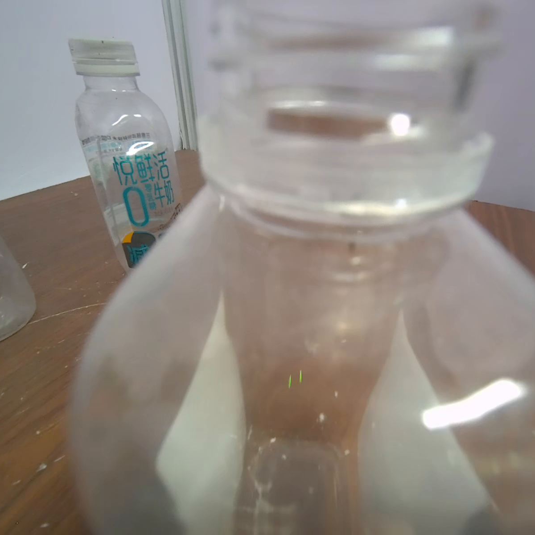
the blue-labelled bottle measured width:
6.4cm.
